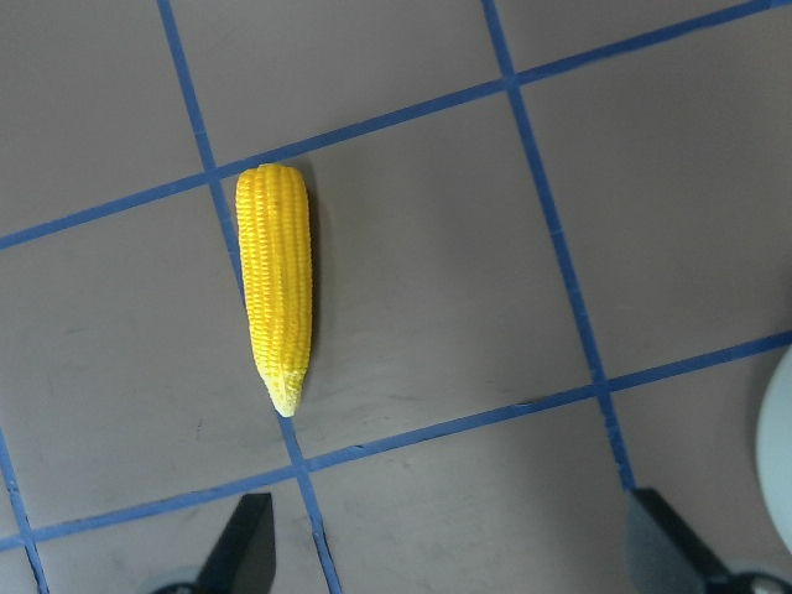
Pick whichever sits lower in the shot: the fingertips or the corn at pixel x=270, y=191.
the fingertips

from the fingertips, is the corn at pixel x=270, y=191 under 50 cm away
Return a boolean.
true

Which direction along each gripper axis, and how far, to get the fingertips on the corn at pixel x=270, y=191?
left by 10.2 cm / up by 10.7 cm / forward by 24.8 cm

